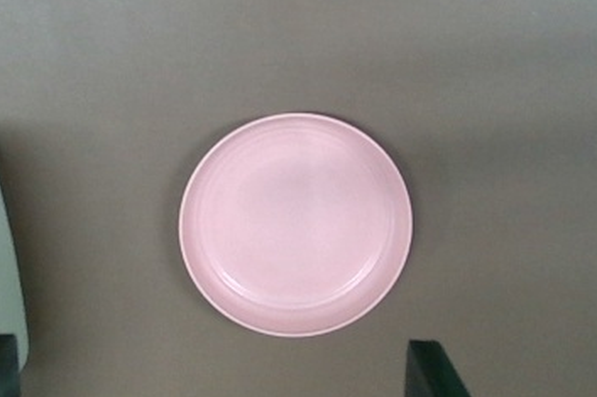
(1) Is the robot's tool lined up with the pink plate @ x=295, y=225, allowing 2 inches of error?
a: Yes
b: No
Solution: b
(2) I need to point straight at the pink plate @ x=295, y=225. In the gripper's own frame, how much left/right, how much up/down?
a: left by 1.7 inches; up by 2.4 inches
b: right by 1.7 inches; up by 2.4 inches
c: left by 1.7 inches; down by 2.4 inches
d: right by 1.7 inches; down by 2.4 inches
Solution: d
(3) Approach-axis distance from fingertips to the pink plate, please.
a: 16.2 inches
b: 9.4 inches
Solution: a
